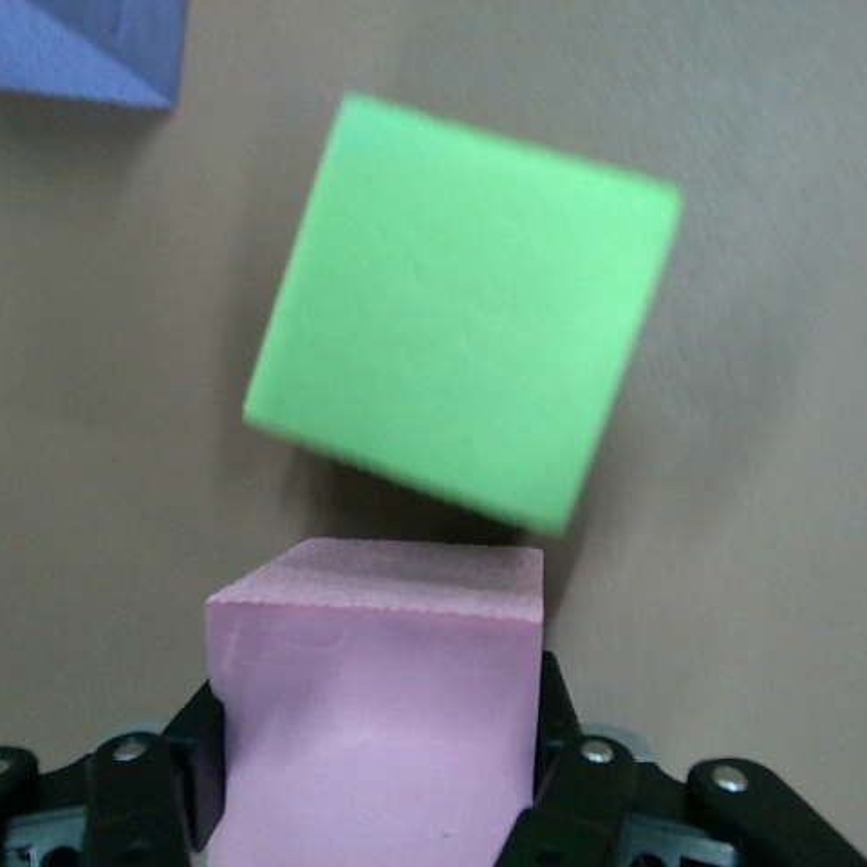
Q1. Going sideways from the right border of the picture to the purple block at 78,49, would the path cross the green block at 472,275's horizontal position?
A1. yes

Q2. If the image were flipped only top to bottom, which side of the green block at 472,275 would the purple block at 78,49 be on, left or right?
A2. left

